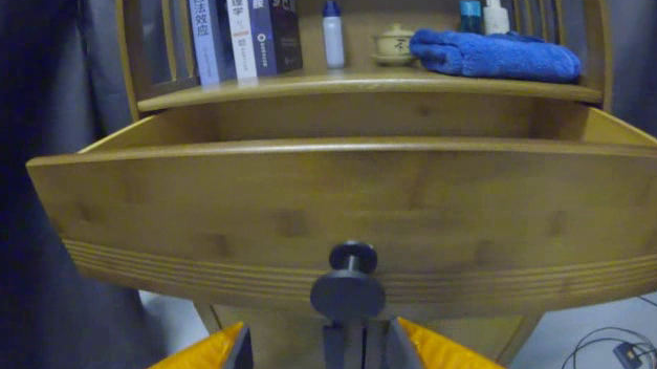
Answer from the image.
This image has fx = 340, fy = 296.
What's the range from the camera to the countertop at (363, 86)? It's about 12.6 inches away.
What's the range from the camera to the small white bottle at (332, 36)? It's about 20.6 inches away.
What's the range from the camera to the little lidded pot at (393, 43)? It's about 19.7 inches away.
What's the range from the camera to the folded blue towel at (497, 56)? It's about 12.0 inches away.
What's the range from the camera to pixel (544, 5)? It's about 13.8 inches away.
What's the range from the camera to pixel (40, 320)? It's about 17.4 inches away.
